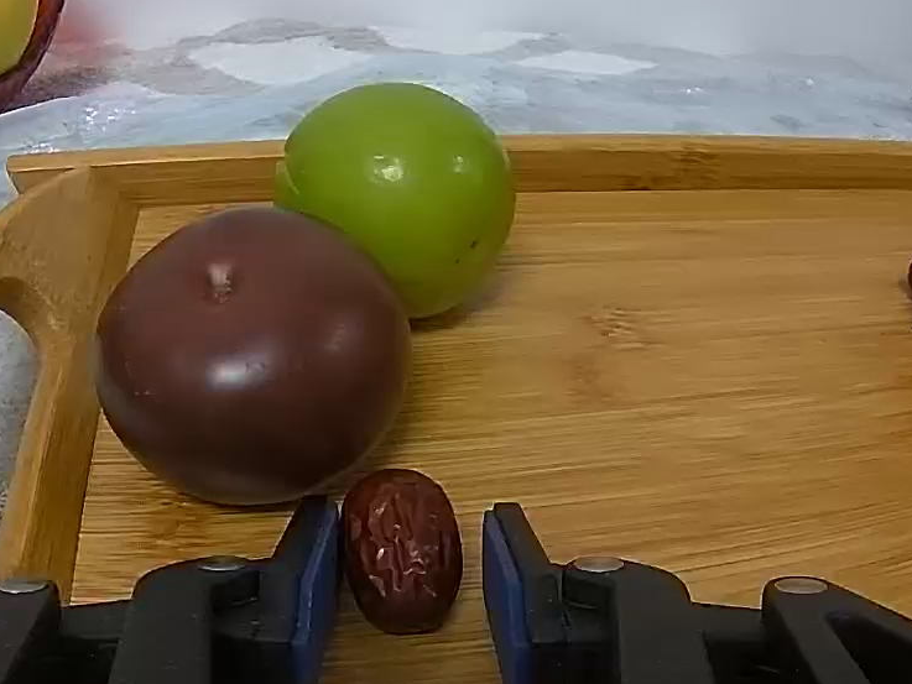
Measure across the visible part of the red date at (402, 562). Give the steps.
Physical size ≈ 3.0 cm
Edges: (402, 469), (402, 633)
Size in pixels = 633 - 469 = 164 px
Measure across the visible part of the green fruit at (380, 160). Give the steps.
Physical size ≈ 5.7 cm
Edges: (317, 107), (495, 259)
Size in pixels = sqrt((495 - 317)^2 + (259 - 107)^2) = 234 px
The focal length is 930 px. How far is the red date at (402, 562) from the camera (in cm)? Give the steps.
Depth = focal length * physical size / size in pixels = 930 * 3.0 / 164 = 17.0 cm
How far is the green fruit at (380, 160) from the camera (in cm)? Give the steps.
Depth = focal length * physical size / size in pixels = 930 * 5.7 / 234 = 22.7 cm
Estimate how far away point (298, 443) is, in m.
0.169
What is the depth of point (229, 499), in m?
0.175
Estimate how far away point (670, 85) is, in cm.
45.1
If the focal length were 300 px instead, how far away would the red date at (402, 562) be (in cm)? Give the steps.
Depth = focal length * physical size / size in pixels = 300 * 3.0 / 164 = 5.5 cm
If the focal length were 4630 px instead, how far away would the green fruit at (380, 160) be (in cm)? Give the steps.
Depth = focal length * physical size / size in pixels = 4630 * 5.7 / 234 = 112.8 cm
